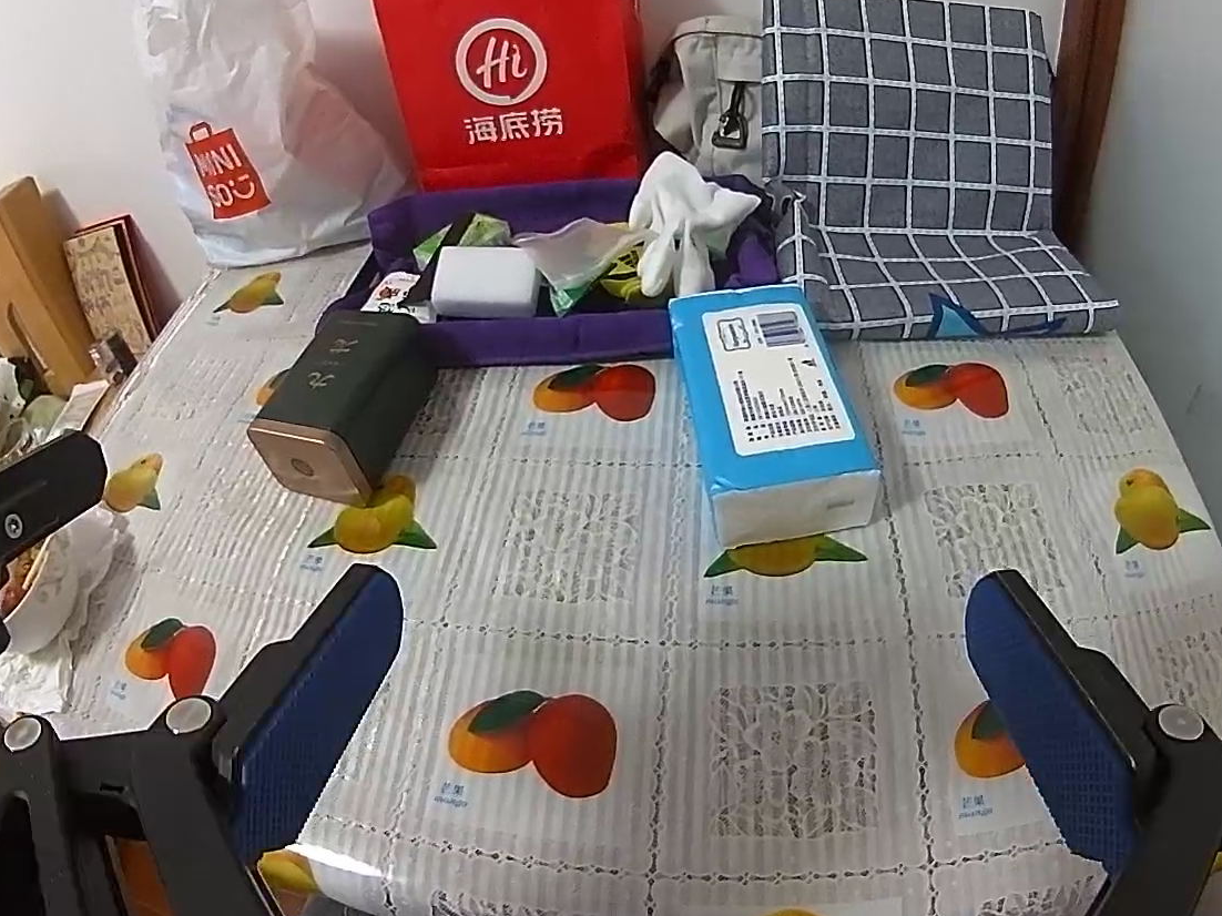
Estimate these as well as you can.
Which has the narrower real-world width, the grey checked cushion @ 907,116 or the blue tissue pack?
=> the blue tissue pack
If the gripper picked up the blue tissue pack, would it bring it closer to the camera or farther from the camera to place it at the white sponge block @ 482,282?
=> farther
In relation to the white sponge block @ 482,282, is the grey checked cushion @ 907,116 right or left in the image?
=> right
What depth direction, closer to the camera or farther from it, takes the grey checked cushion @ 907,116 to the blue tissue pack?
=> closer
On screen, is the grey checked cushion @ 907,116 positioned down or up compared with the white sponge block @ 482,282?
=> up
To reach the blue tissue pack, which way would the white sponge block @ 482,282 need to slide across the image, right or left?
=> right
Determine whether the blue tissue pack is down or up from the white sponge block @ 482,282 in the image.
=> down
